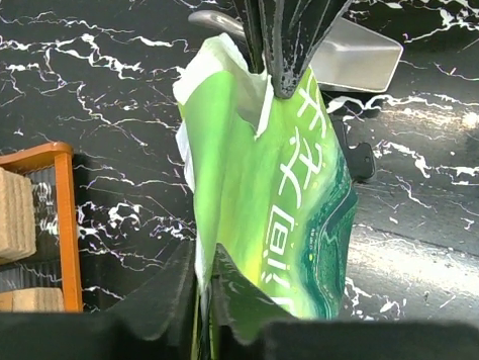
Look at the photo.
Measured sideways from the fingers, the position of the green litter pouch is 3.2 cm right.
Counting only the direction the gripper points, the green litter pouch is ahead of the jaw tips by 5.6 cm.
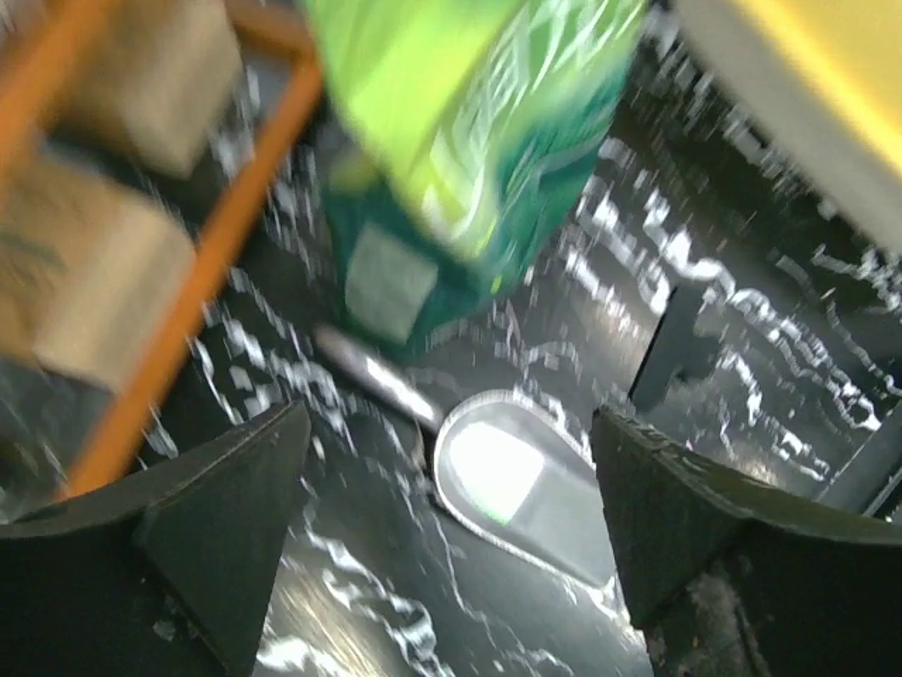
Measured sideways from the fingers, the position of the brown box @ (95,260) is 19.2 cm left.
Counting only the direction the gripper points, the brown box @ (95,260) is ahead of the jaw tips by 14.1 cm.
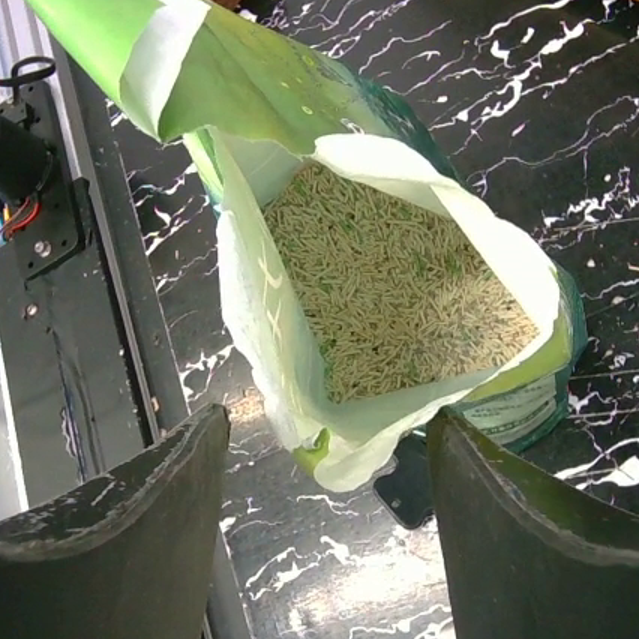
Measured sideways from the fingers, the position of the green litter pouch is 2.9 cm left.
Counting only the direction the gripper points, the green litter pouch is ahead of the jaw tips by 2.8 cm.
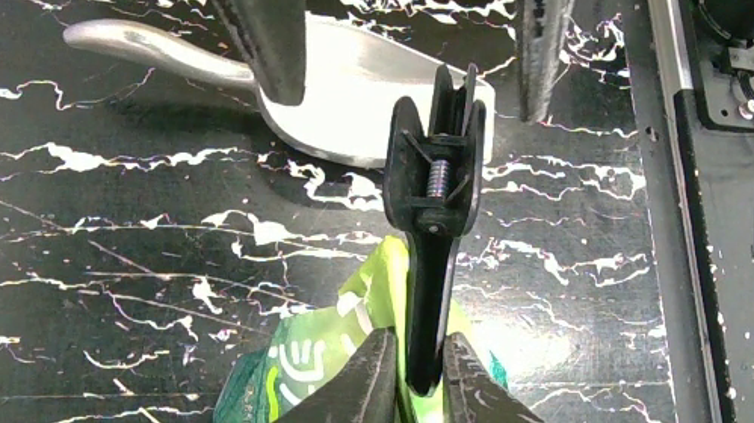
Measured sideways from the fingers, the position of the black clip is 0.3 cm right.
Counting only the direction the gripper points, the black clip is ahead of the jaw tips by 3.3 cm.
